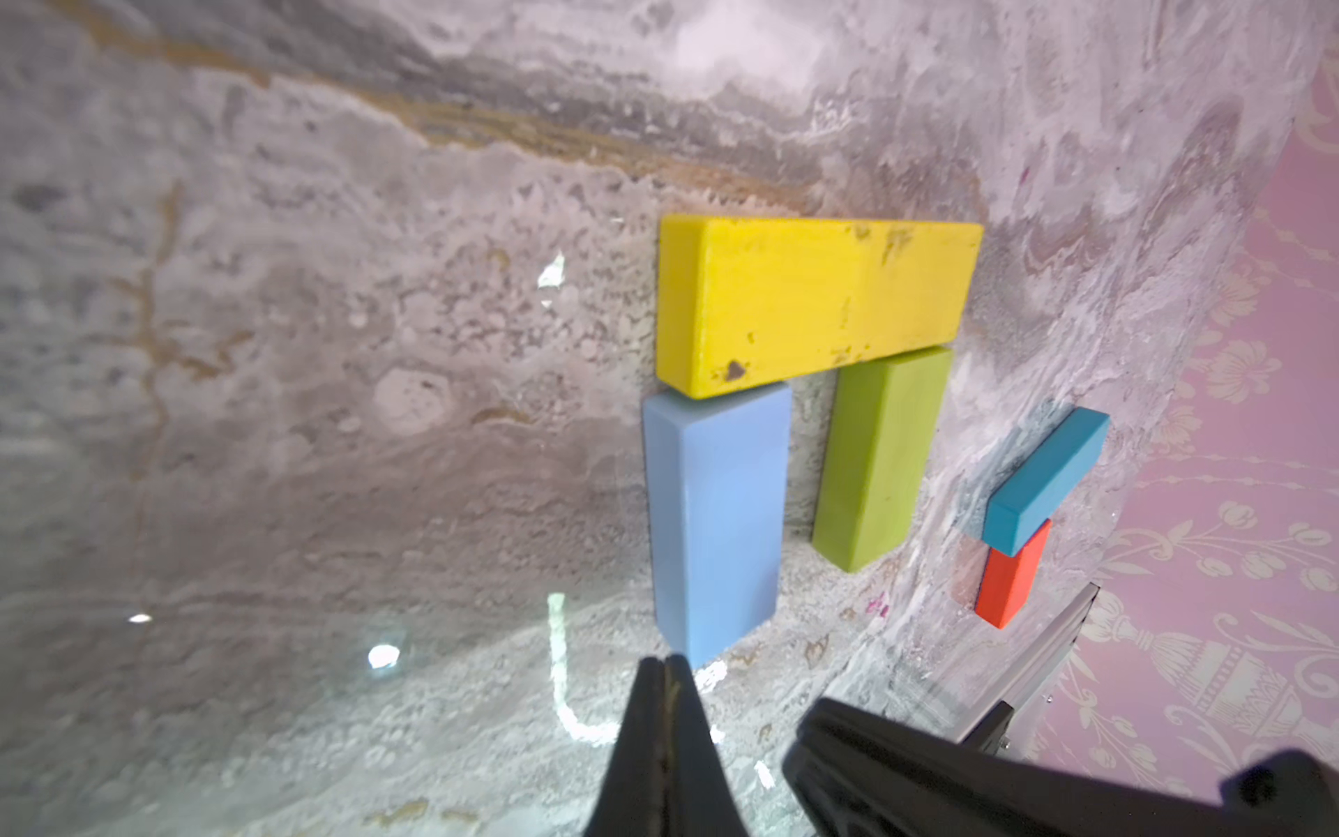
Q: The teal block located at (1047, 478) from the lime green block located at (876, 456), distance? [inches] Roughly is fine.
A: 7
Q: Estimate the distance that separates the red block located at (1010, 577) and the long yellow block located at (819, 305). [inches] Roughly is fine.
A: 10
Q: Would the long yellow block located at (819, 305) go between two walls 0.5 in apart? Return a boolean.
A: False
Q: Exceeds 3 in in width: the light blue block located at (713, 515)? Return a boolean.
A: False
